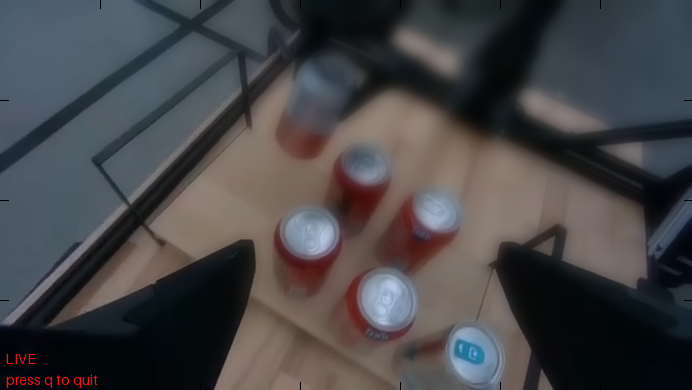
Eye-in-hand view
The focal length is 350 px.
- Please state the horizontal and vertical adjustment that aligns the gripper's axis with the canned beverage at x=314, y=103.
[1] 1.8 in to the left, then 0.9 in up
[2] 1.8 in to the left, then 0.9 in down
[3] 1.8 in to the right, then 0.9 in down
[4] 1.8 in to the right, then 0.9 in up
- [1]
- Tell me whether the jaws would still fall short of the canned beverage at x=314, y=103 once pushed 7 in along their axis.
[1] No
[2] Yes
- [2]
